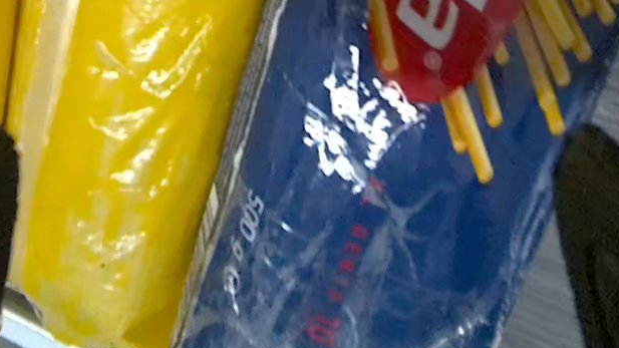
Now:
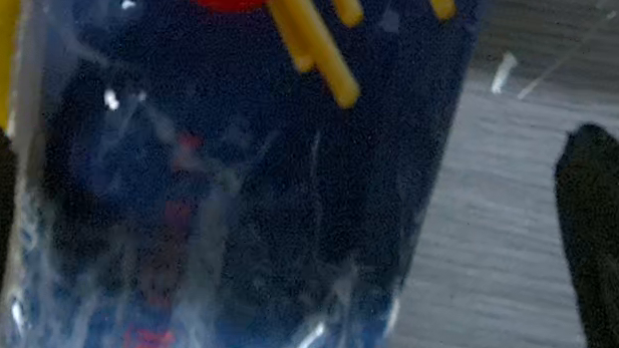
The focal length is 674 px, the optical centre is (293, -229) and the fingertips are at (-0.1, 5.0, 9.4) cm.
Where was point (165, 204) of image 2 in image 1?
[351, 225]
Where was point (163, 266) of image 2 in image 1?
[342, 270]
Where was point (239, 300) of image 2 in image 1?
[391, 306]
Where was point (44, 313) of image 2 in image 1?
[254, 288]
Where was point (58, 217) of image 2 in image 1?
[276, 220]
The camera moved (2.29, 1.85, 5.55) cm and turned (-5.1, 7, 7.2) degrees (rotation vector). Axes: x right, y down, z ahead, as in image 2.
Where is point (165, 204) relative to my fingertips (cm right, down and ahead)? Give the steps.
Match in image 1: (351, 225)
Lens distortion: small
With the camera's turn undone = (351, 225) rotated by (5.1, -7, -7.2) degrees = (317, 135)
Parallax in x = 317 − 165 = 152 px
Pixels from centre = 317 − 293 = 24 px
Depth = (focal length × move right − pixels from centre × move ahead) / parallax = (674 × 2.29 − 24 × 5.55) / 152 = (1543.46 − 133.2) / 152 = 1410.26 / 152 = 9.3 cm
Right of the camera ≈ -1.8 cm
Down from the camera ≈ 5.6 cm
Offset = (right, down, depth) − fingertips = (-1.8, 5.6, 9.3) − (-0.1, 5.0, 9.4) = (-1.7, 0.6, -0.1) cm
Between the fingers? yes
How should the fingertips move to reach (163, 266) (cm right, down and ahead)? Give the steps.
Match in image 1: (342, 270)
Lens distortion: small
With the camera's turn undone = (342, 270) rotated by (5.1, -7, -7.2) degrees = (314, 176)
Parallax in x = 314 − 163 = 151 px
Pixels from centre = 314 − 293 = 21 px
Depth = (focal length × move right − pixels from centre × move ahead) / parallax = (674 × 2.29 − 21 × 5.55) / 151 = (1543.46 − 116.55) / 151 = 1426.91 / 151 = 9.4 cm
Right of the camera ≈ -1.8 cm
Down from the camera ≈ 6.5 cm
Offset = (right, down, depth) − fingertips = (-1.8, 6.5, 9.4) − (-0.1, 5.0, 9.4) = (-1.7, 1.5, 0.0) cm
Between the fingers? maybe
